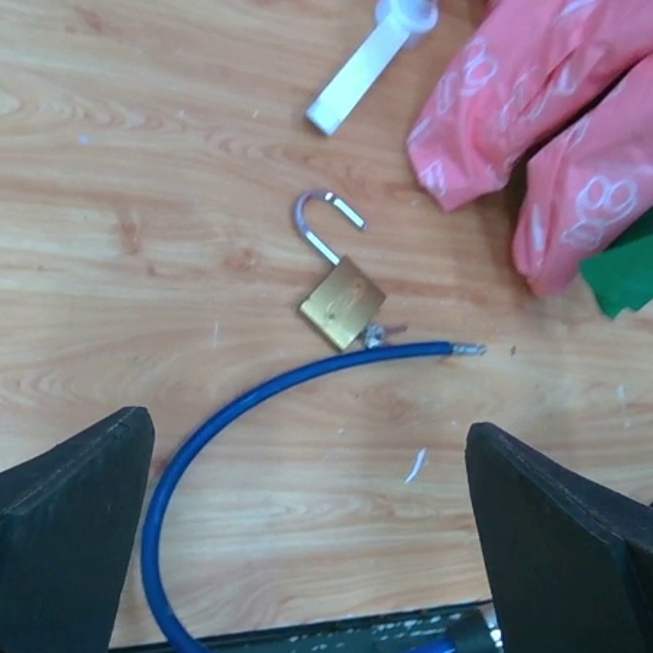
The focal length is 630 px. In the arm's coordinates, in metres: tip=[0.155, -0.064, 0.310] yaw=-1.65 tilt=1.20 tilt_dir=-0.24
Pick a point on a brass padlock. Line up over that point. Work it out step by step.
Brass padlock: pixel (339, 307)
Where the gripper would land: (132, 500)
Gap right in the picture ≈ 0.142 m
Gap up in the picture ≈ 0.156 m
Picture right, in the arm's axes = (cos(yaw), sin(yaw)) = (cos(-1.65), sin(-1.65)) = (-0.079, -0.997)
Picture up, in the arm's axes = (-sin(yaw), cos(yaw)) = (0.997, -0.079)
Move = gap right × picture right + gap up × picture up = 0.142 × (-0.079, -0.997) + 0.156 × (0.997, -0.079) = (0.144, -0.154) m
New position = tip + move = (0.155, -0.064) + (0.144, -0.154) = (0.299, -0.218) m
Length of the move = √(0.144² + (-0.154)²) = 0.211 m
Lined up to begin with (within 0.02 m)? 0.211 ≥ 0.02, so no
